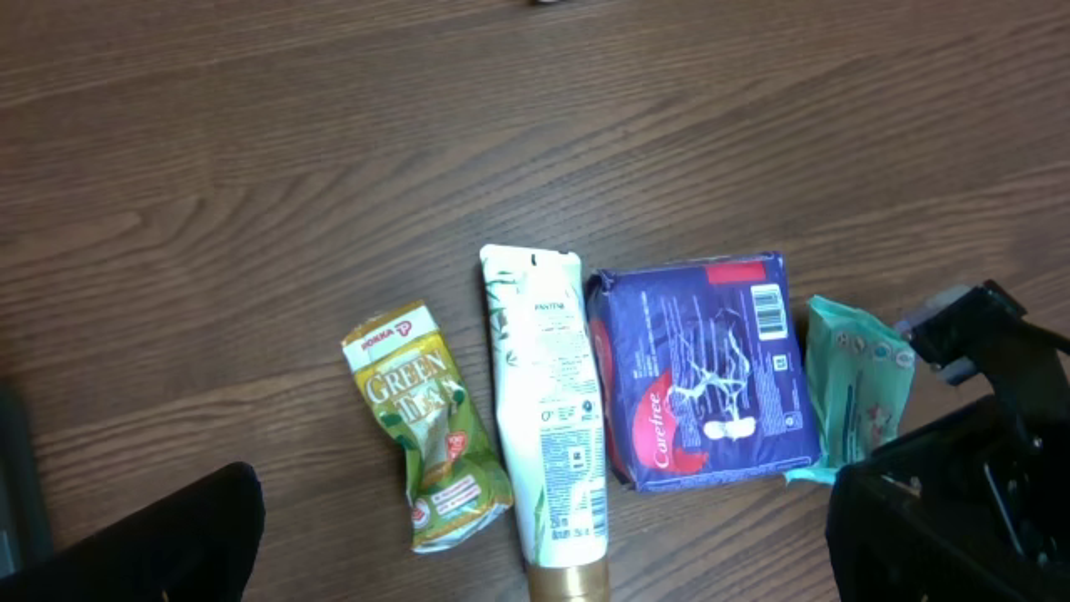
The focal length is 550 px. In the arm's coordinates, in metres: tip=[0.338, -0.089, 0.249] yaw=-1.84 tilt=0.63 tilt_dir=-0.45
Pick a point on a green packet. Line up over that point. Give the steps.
Green packet: pixel (458, 492)
Where the gripper would land: (484, 423)
Offset right in the image ≈ -0.013 m
Offset up in the image ≈ -0.034 m
Image right, in the arm's axes = (cos(yaw), sin(yaw)) = (cos(-1.84), sin(-1.84)) = (-0.266, -0.964)
Image up, in the arm's axes = (-sin(yaw), cos(yaw)) = (0.964, -0.266)
Move = offset right × image right + offset up × image up = -0.013 × (-0.266, -0.964) + (-0.034) × (0.964, -0.266) = (-0.029, 0.022) m
Goal = tip + move = (0.338, -0.089) + (-0.029, 0.022) = (0.309, -0.067) m
Length of the move = √((-0.029)² + 0.022²) = 0.036 m
Lined up before the move (within 0.02 m)? 0.036 ≥ 0.02, so no
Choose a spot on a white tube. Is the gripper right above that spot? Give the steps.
White tube: pixel (544, 358)
Where the gripper would land: (484, 423)
Offset right in the image ≈ 0.034 m
Offset up in the image ≈ 0.037 m
Image right, in the arm's axes = (cos(yaw), sin(yaw)) = (cos(-1.84), sin(-1.84)) = (-0.266, -0.964)
Image up, in the arm's axes = (-sin(yaw), cos(yaw)) = (0.964, -0.266)
Move = offset right × image right + offset up × image up = 0.034 × (-0.266, -0.964) + 0.037 × (0.964, -0.266) = (0.027, -0.043) m
Goal = tip + move = (0.338, -0.089) + (0.027, -0.043) = (0.365, -0.132) m
Length of the move = √(0.027² + (-0.043)²) = 0.051 m
Lined up (within 0.02 m)? 0.051 ≥ 0.02, so no
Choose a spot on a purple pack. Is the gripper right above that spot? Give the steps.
Purple pack: pixel (711, 425)
Where the gripper would land: (484, 423)
Offset right in the image ≈ 0.127 m
Offset up in the image ≈ 0.000 m
Image right, in the arm's axes = (cos(yaw), sin(yaw)) = (cos(-1.84), sin(-1.84)) = (-0.266, -0.964)
Image up, in the arm's axes = (-sin(yaw), cos(yaw)) = (0.964, -0.266)
Move = offset right × image right + offset up × image up = 0.127 × (-0.266, -0.964) + 0.000 × (0.964, -0.266) = (-0.034, -0.122) m
Goal = tip + move = (0.338, -0.089) + (-0.034, -0.122) = (0.304, -0.211) m
Length of the move = √((-0.034)² + (-0.122)²) = 0.127 m
Lined up (within 0.02 m)? 0.127 ≥ 0.02, so no
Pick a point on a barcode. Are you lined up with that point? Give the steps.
Barcode: pixel (771, 315)
Where the gripper would land: (484, 423)
Offset right in the image ≈ 0.166 m
Offset up in the image ≈ 0.063 m
Image right, in the arm's axes = (cos(yaw), sin(yaw)) = (cos(-1.84), sin(-1.84)) = (-0.266, -0.964)
Image up, in the arm's axes = (-sin(yaw), cos(yaw)) = (0.964, -0.266)
Move = offset right × image right + offset up × image up = 0.166 × (-0.266, -0.964) + 0.063 × (0.964, -0.266) = (0.017, -0.177) m
Goal = tip + move = (0.338, -0.089) + (0.017, -0.177) = (0.355, -0.266) m
Length of the move = √(0.017² + (-0.177)²) = 0.178 m
Lined up (within 0.02 m)? 0.178 ≥ 0.02, so no
